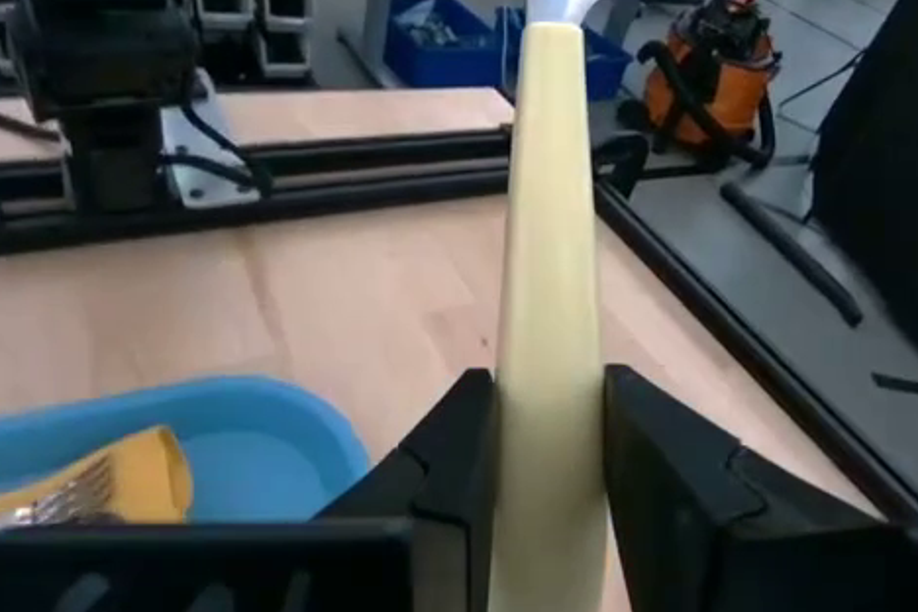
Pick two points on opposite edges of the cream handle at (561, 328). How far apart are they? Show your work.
Actual span ≈ 1.6 cm
Opposite edges: (500, 327), (598, 330)
Span in the image = √((598 − 500)² + (330 − 327)²) = 98 px
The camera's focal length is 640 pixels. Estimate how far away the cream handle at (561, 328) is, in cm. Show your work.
Distance = focal length × actual span ÷ span in the image = 640 × 1.6 ÷ 98 = 10.4 cm
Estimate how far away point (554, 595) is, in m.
0.091
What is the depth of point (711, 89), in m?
2.407
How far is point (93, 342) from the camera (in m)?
0.340
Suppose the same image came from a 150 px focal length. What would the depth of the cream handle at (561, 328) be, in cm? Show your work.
Distance = focal length × actual span ÷ span in the image = 150 × 1.6 ÷ 98 = 2.4 cm
